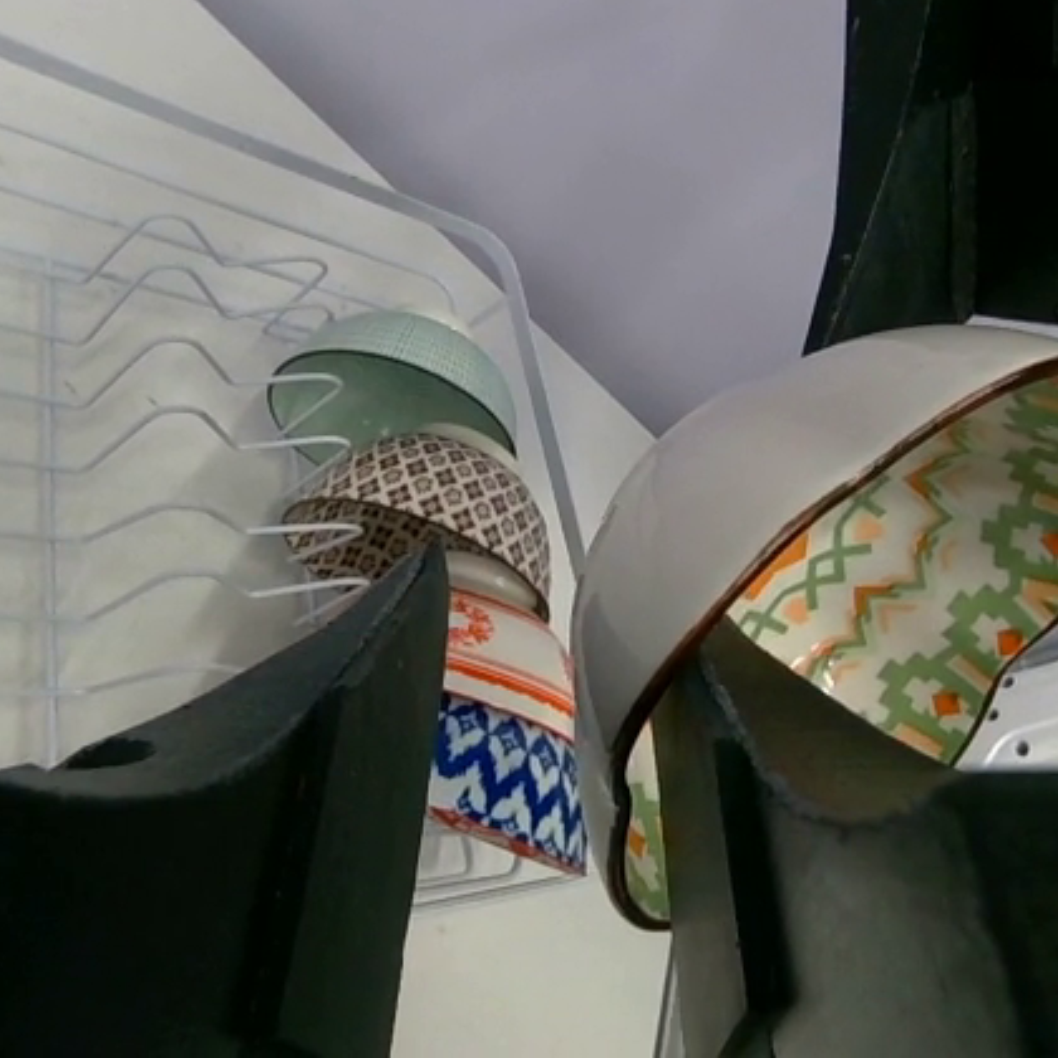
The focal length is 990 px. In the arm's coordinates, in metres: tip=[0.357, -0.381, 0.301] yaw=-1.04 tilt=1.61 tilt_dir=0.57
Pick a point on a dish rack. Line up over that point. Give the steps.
Dish rack: pixel (54, 275)
Going straight down, the gripper lands at: (546, 576)
Gap right in the picture ≈ -0.080 m
Gap up in the picture ≈ 0.266 m
Picture right, in the arm's axes = (cos(yaw), sin(yaw)) = (cos(-1.04), sin(-1.04)) = (0.506, -0.862)
Picture up, in the arm's axes = (-sin(yaw), cos(yaw)) = (0.862, 0.506)
Move = gap right × picture right + gap up × picture up = -0.080 × (0.506, -0.862) + 0.266 × (0.862, 0.506) = (0.189, 0.204) m
Target = tip + move = (0.357, -0.381) + (0.189, 0.204) = (0.546, -0.177) m
Length of the move = √(0.189² + 0.204²) = 0.278 m
Lined up to begin with (within 0.02 m)? 0.278 ≥ 0.02, so no
